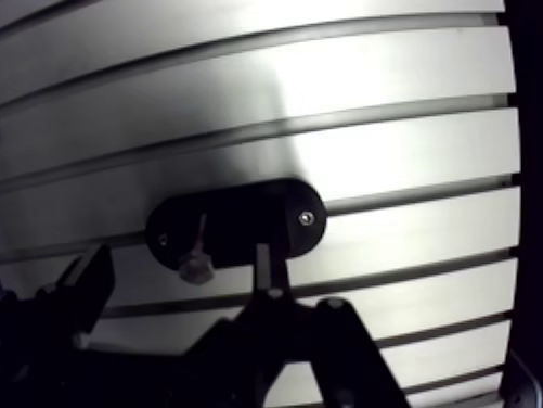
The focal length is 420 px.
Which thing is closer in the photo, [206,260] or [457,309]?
[206,260]

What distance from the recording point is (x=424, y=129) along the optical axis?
0.732ft

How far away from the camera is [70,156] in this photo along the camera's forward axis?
230mm

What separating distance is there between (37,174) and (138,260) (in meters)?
0.089

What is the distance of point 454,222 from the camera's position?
0.781 ft

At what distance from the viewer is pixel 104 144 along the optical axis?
22.8 centimetres

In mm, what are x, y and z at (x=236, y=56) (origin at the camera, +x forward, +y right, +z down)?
(214, -18, -79)

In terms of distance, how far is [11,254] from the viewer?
255mm

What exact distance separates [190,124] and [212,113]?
0.56 inches

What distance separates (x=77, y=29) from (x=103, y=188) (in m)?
0.098

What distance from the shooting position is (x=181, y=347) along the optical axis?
0.267 meters

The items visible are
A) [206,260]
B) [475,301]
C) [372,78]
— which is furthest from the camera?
[475,301]

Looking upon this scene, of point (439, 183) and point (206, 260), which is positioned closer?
point (206, 260)

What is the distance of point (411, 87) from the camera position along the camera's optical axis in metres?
0.216

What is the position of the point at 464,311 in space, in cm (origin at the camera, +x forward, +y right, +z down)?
(25.5, 13.2, 7.2)

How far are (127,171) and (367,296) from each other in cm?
16.6

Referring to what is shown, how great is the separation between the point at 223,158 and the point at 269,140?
0.027 m

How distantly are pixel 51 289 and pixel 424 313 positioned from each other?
0.223 m

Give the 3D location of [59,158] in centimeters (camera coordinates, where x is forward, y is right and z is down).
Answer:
(23.0, -13.0, -2.8)

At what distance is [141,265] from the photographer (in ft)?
0.819

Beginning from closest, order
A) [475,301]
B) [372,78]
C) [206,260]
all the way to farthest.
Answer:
[206,260], [372,78], [475,301]

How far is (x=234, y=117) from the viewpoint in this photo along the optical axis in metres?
0.223

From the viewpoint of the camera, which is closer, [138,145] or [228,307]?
[138,145]
